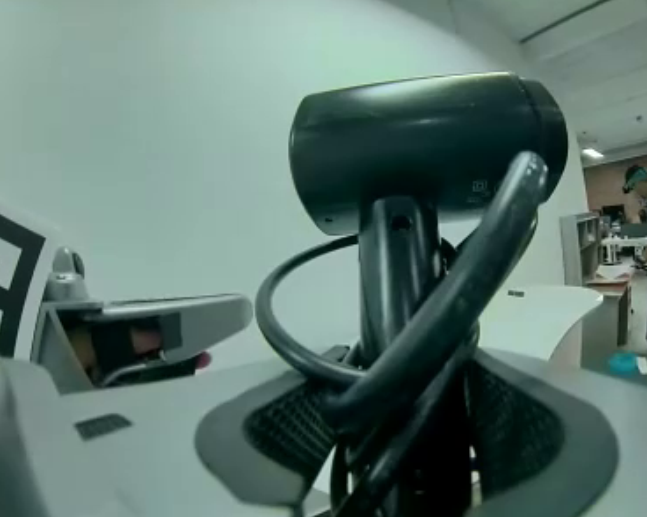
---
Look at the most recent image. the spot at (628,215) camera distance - 282 centimeters
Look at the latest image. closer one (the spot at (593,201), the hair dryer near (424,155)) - the hair dryer near (424,155)
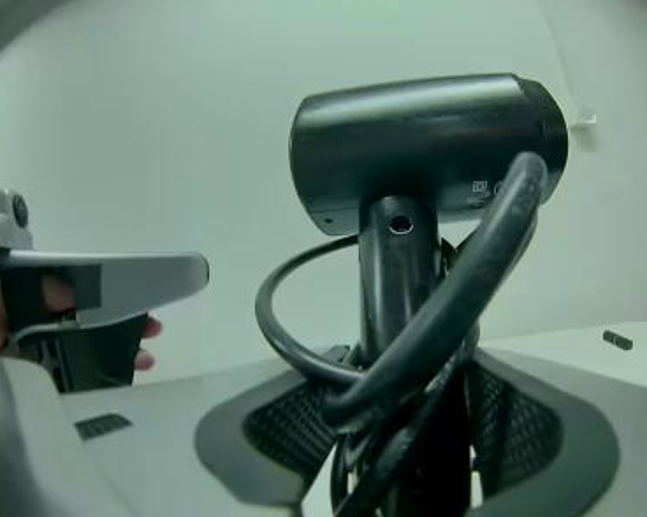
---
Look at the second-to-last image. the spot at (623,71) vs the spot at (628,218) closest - the spot at (623,71)
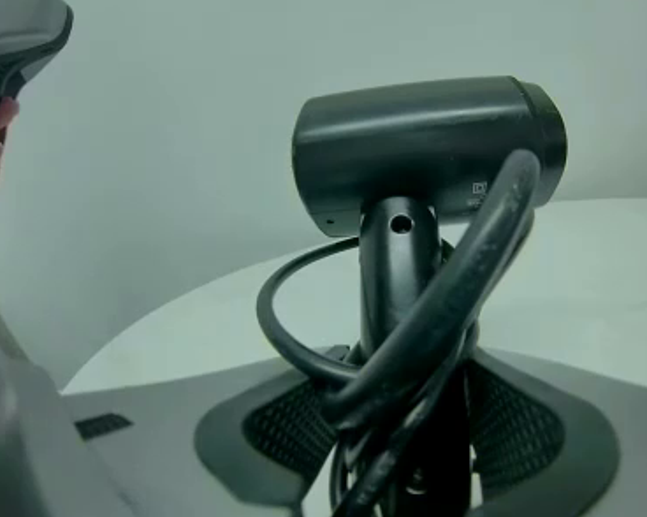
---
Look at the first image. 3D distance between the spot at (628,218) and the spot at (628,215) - 7 centimeters
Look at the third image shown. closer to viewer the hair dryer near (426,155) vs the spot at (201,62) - the hair dryer near (426,155)
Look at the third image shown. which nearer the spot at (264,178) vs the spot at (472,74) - the spot at (472,74)
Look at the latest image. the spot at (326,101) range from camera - 11 centimeters
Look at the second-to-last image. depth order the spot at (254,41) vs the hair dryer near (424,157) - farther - the spot at (254,41)
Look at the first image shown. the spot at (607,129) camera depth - 252 centimeters
